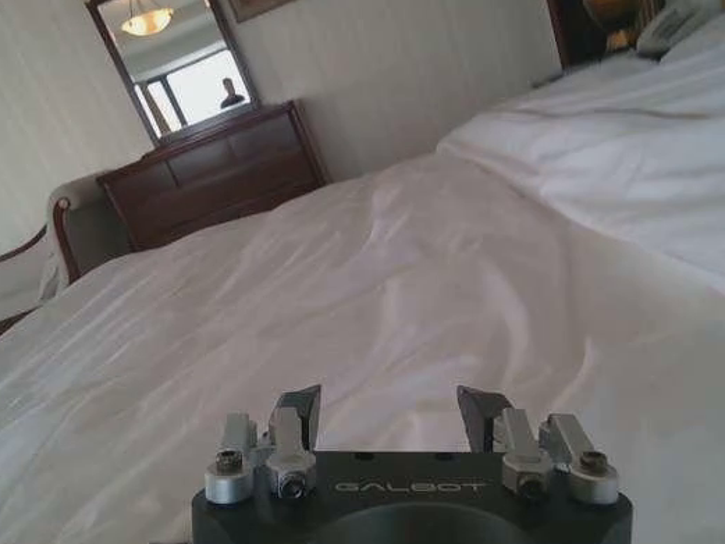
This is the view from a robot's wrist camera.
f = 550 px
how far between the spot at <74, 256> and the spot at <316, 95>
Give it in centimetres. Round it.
158 cm.
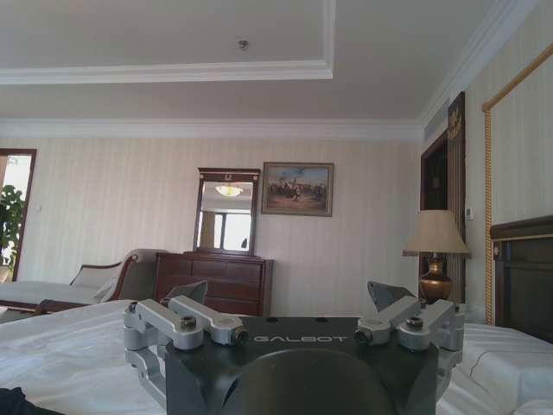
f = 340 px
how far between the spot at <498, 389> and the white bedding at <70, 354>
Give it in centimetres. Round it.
125 cm.
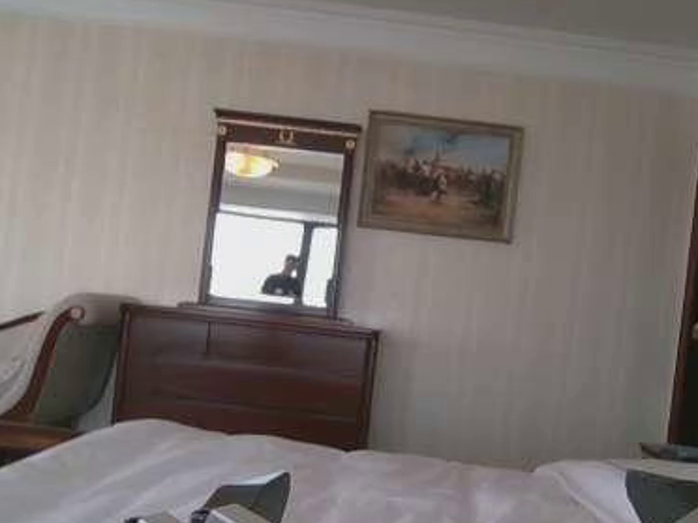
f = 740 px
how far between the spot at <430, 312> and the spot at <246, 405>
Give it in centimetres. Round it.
102 cm.
